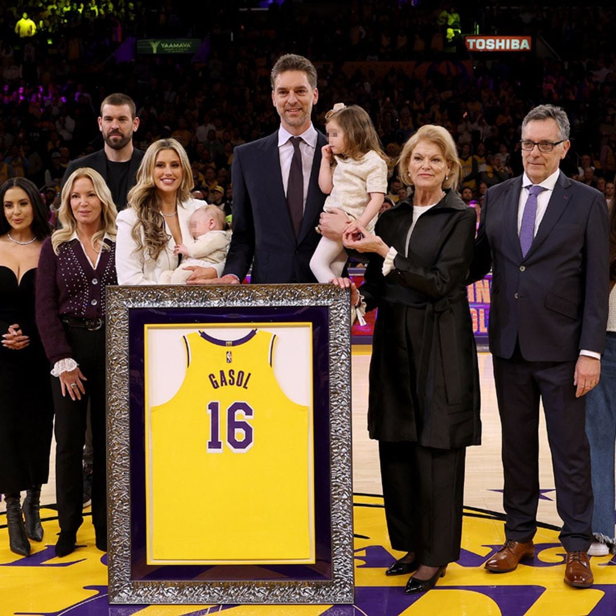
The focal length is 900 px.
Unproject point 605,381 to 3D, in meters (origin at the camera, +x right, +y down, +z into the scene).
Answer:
(1.29, 0.32, 3.88)

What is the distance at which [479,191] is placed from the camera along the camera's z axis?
39.5 ft

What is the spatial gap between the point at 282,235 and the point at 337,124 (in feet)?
1.63

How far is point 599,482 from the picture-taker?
3881 millimetres

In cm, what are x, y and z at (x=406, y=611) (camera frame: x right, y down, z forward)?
(36, 110, 326)

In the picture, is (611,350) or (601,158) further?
(601,158)

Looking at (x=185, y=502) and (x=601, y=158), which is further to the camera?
(x=601, y=158)

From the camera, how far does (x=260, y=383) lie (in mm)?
3338

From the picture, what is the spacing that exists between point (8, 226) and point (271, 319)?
60.5 inches

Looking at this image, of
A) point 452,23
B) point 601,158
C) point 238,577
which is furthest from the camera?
point 452,23

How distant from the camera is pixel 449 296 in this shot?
3469 mm

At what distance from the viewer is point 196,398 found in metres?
3.33

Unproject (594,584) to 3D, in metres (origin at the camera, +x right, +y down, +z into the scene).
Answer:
(1.13, 1.09, 3.53)

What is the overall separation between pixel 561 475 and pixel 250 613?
53.8 inches

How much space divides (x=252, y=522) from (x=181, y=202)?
1.36m

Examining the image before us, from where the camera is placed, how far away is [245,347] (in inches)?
131

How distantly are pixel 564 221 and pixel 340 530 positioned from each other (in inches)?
58.4

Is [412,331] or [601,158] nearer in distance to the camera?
[412,331]

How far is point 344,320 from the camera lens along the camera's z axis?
10.8 ft

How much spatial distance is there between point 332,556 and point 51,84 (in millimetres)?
13849

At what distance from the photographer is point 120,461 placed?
333 centimetres

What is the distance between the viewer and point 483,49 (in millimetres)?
17797

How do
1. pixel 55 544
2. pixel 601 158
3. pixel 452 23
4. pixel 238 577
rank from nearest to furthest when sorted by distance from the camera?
pixel 238 577 < pixel 55 544 < pixel 601 158 < pixel 452 23
